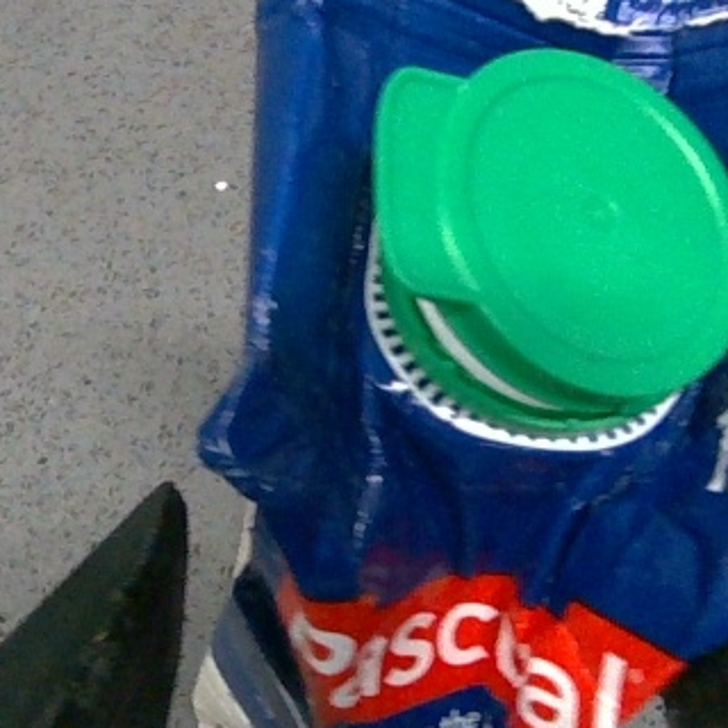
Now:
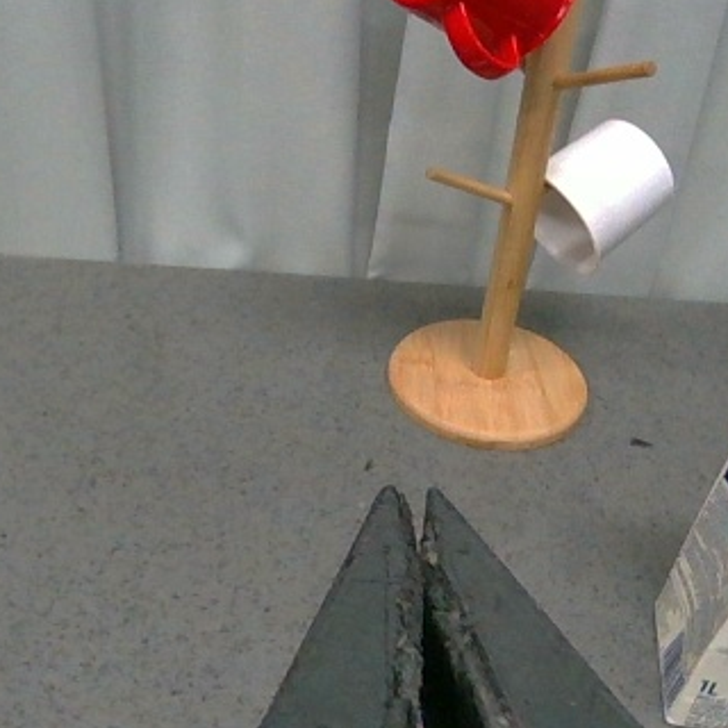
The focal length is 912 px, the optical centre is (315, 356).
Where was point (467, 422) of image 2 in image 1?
hidden
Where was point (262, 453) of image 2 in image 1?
[210, 128]
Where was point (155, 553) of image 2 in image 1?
[50, 310]
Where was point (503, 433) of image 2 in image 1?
hidden
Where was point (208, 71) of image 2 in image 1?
out of view
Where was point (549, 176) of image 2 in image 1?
out of view
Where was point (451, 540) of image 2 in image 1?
on the gripper
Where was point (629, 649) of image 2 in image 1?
out of view
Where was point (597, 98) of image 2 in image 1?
out of view
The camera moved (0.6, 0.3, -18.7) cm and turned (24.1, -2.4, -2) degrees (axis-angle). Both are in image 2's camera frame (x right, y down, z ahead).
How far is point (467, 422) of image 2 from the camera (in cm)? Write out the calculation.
Match in image 1: hidden, so can't triangulate
Estimated depth ≈ 55.5 cm
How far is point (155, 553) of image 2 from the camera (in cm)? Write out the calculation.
Match in image 1: (50, 310)
Lens distortion: small
Corrected for the turn = (50, 310) rotated by (-24.1, 2.4, 2) degrees = (70, 699)
Disparity in y = 699 − 553 = 146 px
Pixels from centre = 699 − 356 = 343 px
Depth = (focal length × move down − pixels from centre × move ahead) / disparity = (912 × 0.3 − 343 × (-18.7)) / 146 = (273.6 − (-6414.1)) / 146 = 6687.7 / 146 = 45.8 cm
